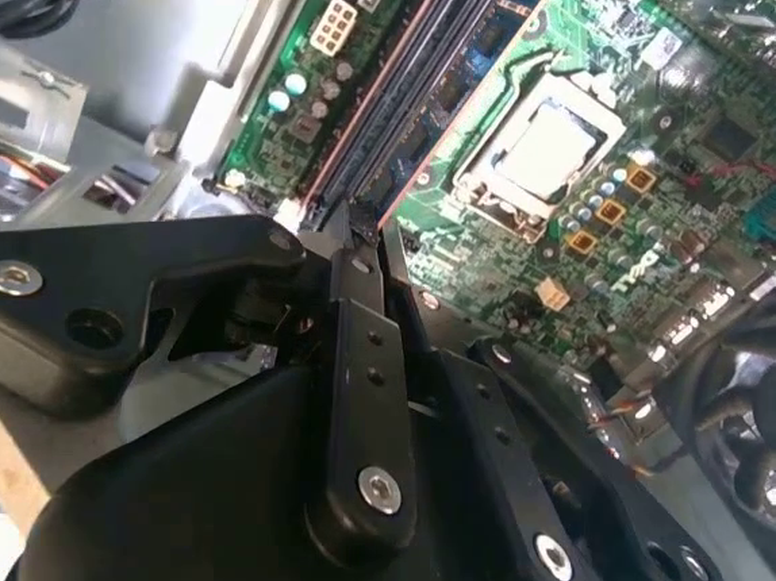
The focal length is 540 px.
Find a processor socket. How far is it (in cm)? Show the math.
Location: (544, 142)
Endpoints: (488, 216), (589, 93)
Size in pixels = √((589 − 488)² + (216 − 93)²) = 159 px
Real size ≈ 6.6 cm
Depth = focal length × real size / size in pixels = 540 × 6.6 / 159 = 22.4 cm
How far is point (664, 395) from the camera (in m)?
0.235
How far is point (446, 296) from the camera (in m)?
0.275
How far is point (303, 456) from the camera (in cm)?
7.2
